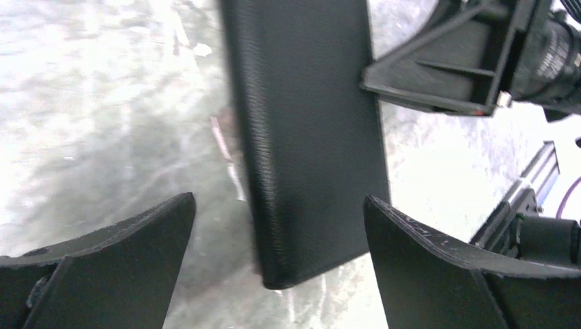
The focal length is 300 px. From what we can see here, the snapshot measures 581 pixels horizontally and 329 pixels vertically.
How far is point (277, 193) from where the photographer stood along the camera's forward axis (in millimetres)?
169

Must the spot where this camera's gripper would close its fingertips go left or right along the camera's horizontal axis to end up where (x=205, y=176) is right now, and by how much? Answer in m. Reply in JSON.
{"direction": "left", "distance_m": 0.040}

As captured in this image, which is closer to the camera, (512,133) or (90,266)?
(90,266)

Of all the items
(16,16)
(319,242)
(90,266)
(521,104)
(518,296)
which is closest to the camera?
(518,296)

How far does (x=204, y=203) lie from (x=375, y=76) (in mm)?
138

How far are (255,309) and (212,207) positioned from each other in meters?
0.067

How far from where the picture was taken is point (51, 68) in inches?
4.84

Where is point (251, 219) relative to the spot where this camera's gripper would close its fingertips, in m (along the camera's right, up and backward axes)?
(-0.016, -0.014, -0.026)

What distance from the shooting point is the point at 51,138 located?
0.122 m

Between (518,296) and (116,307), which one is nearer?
(518,296)

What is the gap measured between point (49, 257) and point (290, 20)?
0.167 metres

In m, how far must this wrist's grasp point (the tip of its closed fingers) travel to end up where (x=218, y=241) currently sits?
0.043

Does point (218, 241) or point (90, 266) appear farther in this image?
point (218, 241)

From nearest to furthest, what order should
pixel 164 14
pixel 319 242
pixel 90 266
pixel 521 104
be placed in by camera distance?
1. pixel 90 266
2. pixel 164 14
3. pixel 319 242
4. pixel 521 104

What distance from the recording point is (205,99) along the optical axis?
162mm

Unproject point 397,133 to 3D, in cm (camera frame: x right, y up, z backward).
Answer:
(9.8, 2.9, -26.8)

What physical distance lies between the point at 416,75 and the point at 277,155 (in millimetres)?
113

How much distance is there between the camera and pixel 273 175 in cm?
16.8

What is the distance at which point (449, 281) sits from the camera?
0.070 meters

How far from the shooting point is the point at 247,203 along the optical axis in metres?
0.174

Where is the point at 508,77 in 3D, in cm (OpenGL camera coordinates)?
(14.7, 6.0, -19.7)

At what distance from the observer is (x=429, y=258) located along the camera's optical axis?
0.262 feet

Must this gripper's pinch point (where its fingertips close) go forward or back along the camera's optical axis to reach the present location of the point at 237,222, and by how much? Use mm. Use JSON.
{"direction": "forward", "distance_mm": 21}

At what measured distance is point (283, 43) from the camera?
0.580 ft

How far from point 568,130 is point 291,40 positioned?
64.6 centimetres

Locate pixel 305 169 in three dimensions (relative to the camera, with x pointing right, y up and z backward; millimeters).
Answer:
(10, -2, -183)

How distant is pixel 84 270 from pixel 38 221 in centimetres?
7.0
